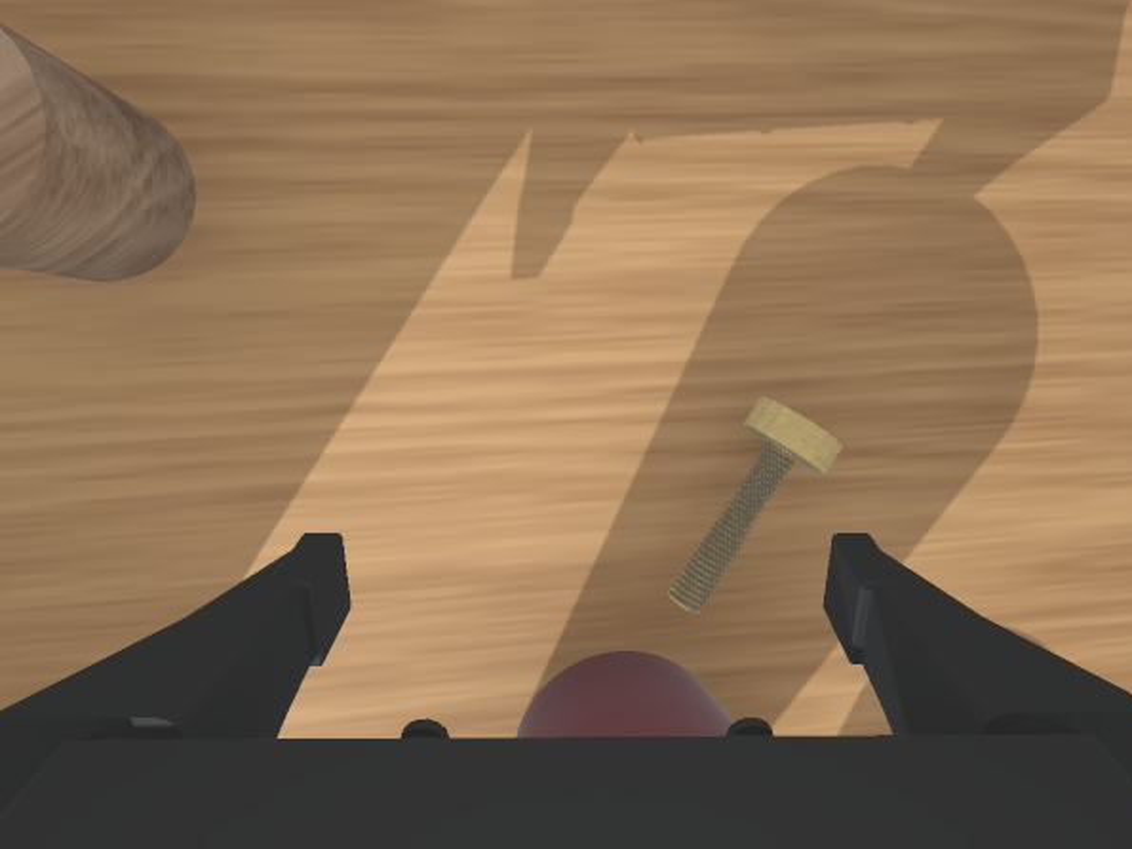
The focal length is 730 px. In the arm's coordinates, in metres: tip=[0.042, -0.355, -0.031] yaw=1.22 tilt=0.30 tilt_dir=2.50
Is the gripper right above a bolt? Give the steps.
Bolt: pixel (777, 457)
Where the gripper would land: (568, 499)
Error right in the picture ~ 0.051 m
Error up in the picture ~ 0.014 m
Picture right, in the arm's axes = (cos(yaw), sin(yaw)) = (cos(1.22), sin(1.22)) = (0.344, 0.939)
Picture up, in the arm's axes = (-sin(yaw), cos(yaw)) = (-0.939, 0.344)
Move = error right * picture right + error up * picture up = 0.051 * (0.344, 0.939) + 0.014 * (-0.939, 0.344) = (0.004, 0.053) m
New position = tip + move = (0.042, -0.355) + (0.004, 0.053) = (0.046, -0.302) m
Distance to move = sqrt(0.004**2 + 0.053**2) = 0.053 m
Lined up (within 0.02 m)? 0.053 >= 0.02, so no
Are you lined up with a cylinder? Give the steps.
Cylinder: pixel (84, 174)
Where the gripper would land: (568, 499)
Error right in the picture ~ -0.093 m
Error up in the picture ~ 0.071 m
Picture right, in the arm's axes = (cos(yaw), sin(yaw)) = (cos(1.22), sin(1.22)) = (0.344, 0.939)
Picture up, in the arm's axes = (-sin(yaw), cos(yaw)) = (-0.939, 0.344)
Move = error right * picture right + error up * picture up = -0.093 * (0.344, 0.939) + 0.071 * (-0.939, 0.344) = (-0.099, -0.063) m
New position = tip + move = (0.042, -0.355) + (-0.099, -0.063) = (-0.057, -0.418) m
Distance to move = sqrt((-0.099)**2 + (-0.063)**2) = 0.117 m
Lined up (within 0.02 m)? 0.117 >= 0.02, so no
